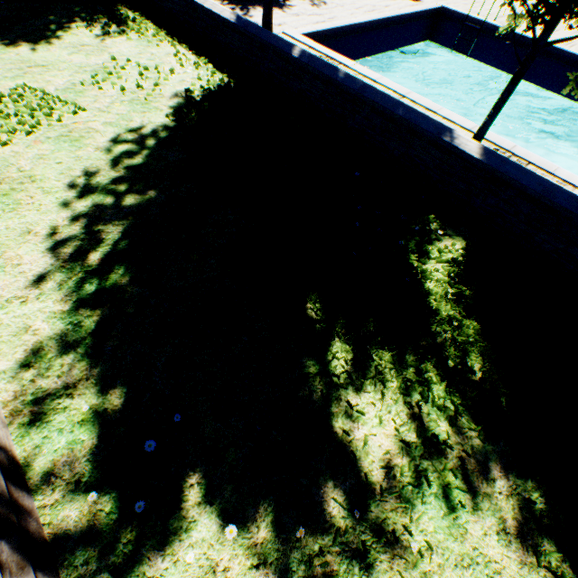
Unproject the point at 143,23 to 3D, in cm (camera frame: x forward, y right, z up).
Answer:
(738, -372, 679)

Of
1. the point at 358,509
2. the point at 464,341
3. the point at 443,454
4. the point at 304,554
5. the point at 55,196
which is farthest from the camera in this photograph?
the point at 55,196

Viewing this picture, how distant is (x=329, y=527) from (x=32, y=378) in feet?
9.32

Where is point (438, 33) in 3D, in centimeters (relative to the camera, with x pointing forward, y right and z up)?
(1162, 601, 1026)

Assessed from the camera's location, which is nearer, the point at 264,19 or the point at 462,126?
the point at 462,126

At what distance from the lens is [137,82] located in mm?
5738

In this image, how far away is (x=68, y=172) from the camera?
4.15 meters

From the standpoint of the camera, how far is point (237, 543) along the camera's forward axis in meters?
2.12

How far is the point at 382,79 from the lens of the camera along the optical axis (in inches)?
267

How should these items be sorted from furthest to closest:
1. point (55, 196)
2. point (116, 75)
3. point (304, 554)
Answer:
point (116, 75)
point (55, 196)
point (304, 554)

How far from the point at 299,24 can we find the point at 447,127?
7339mm

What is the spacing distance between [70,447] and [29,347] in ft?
3.59

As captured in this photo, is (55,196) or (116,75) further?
(116,75)

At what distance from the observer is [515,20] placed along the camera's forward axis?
3.89 metres

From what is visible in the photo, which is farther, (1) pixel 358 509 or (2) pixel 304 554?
(1) pixel 358 509

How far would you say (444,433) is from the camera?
2654 mm

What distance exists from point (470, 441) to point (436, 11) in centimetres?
1531

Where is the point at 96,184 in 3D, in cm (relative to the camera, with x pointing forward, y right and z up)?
(406, -271, 146)

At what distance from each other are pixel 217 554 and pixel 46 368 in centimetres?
216

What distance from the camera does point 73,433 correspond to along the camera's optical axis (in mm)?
2402

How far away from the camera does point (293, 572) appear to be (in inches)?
81.0

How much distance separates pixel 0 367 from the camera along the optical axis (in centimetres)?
263

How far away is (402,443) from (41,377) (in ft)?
10.9
